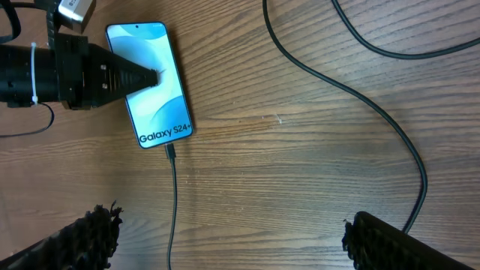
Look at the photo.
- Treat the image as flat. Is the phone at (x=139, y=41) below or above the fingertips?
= above
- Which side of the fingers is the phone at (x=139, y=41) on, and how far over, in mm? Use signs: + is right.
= -127
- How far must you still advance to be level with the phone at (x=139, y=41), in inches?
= 10
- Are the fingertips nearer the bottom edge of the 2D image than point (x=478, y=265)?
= no
